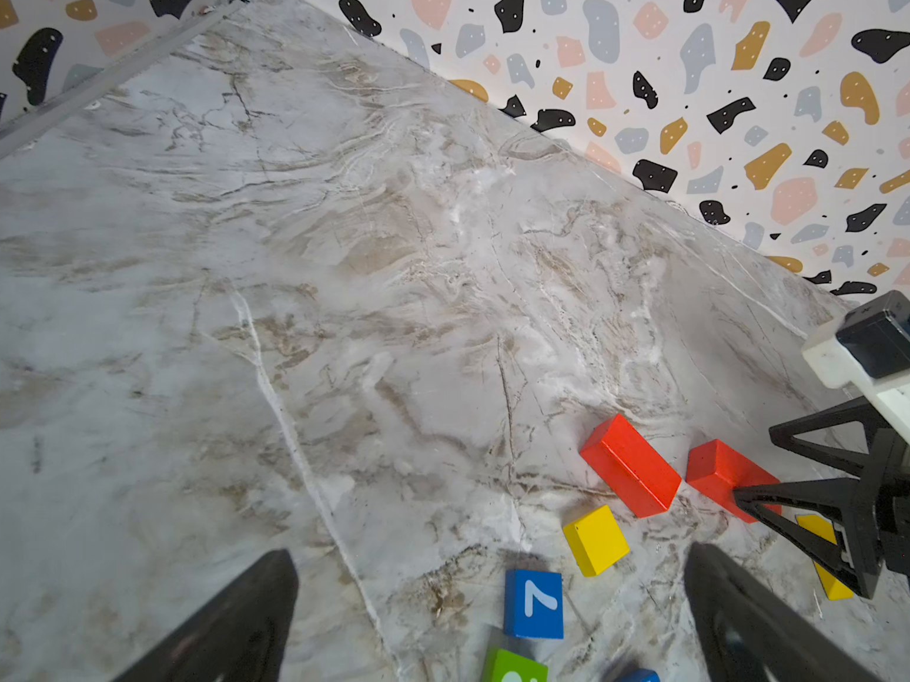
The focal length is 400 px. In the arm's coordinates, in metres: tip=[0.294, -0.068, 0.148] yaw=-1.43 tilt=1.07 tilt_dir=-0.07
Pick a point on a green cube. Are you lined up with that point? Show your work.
Green cube: pixel (509, 661)
Going straight down, the gripper lands at: (391, 601)
Error right in the picture ≈ 0.060 m
Error up in the picture ≈ -0.025 m
Picture right, in the arm's axes = (cos(yaw), sin(yaw)) = (cos(-1.43), sin(-1.43)) = (0.140, -0.990)
Picture up, in the arm's axes = (-sin(yaw), cos(yaw)) = (0.990, 0.140)
Move = error right × picture right + error up × picture up = 0.060 × (0.140, -0.990) + (-0.025) × (0.990, 0.140) = (-0.016, -0.063) m
Goal = tip + move = (0.294, -0.068) + (-0.016, -0.063) = (0.278, -0.131) m
Distance to move = √((-0.016)² + (-0.063)²) = 0.065 m
Lined up (within 0.02 m)? 0.065 ≥ 0.02, so no
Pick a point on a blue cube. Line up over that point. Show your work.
Blue cube: pixel (532, 597)
Going straight down, the gripper lands at: (391, 601)
Error right in the picture ≈ 0.075 m
Error up in the picture ≈ 0.001 m
Picture right, in the arm's axes = (cos(yaw), sin(yaw)) = (cos(-1.43), sin(-1.43)) = (0.140, -0.990)
Picture up, in the arm's axes = (-sin(yaw), cos(yaw)) = (0.990, 0.140)
Move = error right × picture right + error up × picture up = 0.075 × (0.140, -0.990) + 0.001 × (0.990, 0.140) = (0.011, -0.074) m
Goal = tip + move = (0.294, -0.068) + (0.011, -0.074) = (0.305, -0.142) m
Distance to move = √(0.011² + (-0.074)²) = 0.075 m
Lined up before the move (within 0.02 m)? 0.075 ≥ 0.02, so no
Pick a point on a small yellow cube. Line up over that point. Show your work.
Small yellow cube: pixel (595, 538)
Going straight down, the gripper lands at: (391, 601)
Error right in the picture ≈ 0.119 m
Error up in the picture ≈ 0.031 m
Picture right, in the arm's axes = (cos(yaw), sin(yaw)) = (cos(-1.43), sin(-1.43)) = (0.140, -0.990)
Picture up, in the arm's axes = (-sin(yaw), cos(yaw)) = (0.990, 0.140)
Move = error right × picture right + error up × picture up = 0.119 × (0.140, -0.990) + 0.031 × (0.990, 0.140) = (0.047, -0.113) m
Goal = tip + move = (0.294, -0.068) + (0.047, -0.113) = (0.341, -0.181) m
Distance to move = √(0.047² + (-0.113)²) = 0.122 m
Lined up before the move (within 0.02 m)? 0.122 ≥ 0.02, so no
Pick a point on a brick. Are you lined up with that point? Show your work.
Brick: pixel (623, 457)
Going straight down, the gripper lands at: (391, 601)
Error right in the picture ≈ 0.139 m
Error up in the picture ≈ 0.076 m
Picture right, in the arm's axes = (cos(yaw), sin(yaw)) = (cos(-1.43), sin(-1.43)) = (0.140, -0.990)
Picture up, in the arm's axes = (-sin(yaw), cos(yaw)) = (0.990, 0.140)
Move = error right × picture right + error up × picture up = 0.139 × (0.140, -0.990) + 0.076 × (0.990, 0.140) = (0.095, -0.127) m
Goal = tip + move = (0.294, -0.068) + (0.095, -0.127) = (0.389, -0.195) m
Distance to move = √(0.095² + (-0.127)²) = 0.159 m
Lined up (within 0.02 m)? 0.159 ≥ 0.02, so no
